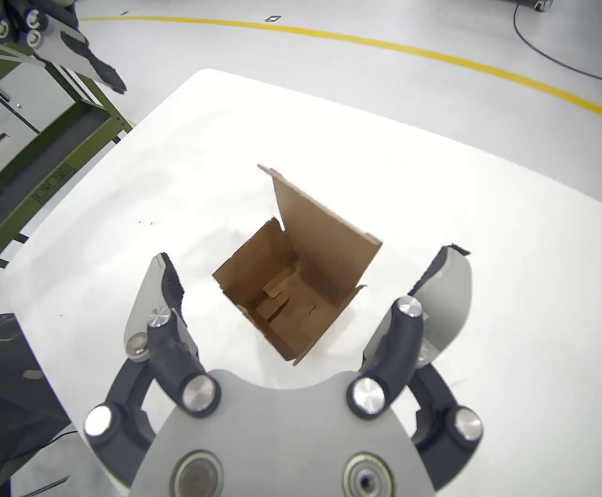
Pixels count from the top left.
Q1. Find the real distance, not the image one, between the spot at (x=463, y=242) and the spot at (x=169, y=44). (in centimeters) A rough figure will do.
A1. 284cm.

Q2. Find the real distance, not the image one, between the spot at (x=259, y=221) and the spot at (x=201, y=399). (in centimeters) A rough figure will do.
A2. 27cm.

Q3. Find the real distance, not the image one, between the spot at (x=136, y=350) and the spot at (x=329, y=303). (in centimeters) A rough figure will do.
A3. 20cm.

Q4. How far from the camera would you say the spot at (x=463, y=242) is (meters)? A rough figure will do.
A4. 0.26m.

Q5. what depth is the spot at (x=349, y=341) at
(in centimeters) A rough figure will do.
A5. 24cm.

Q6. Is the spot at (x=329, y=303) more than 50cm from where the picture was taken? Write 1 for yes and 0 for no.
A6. 0

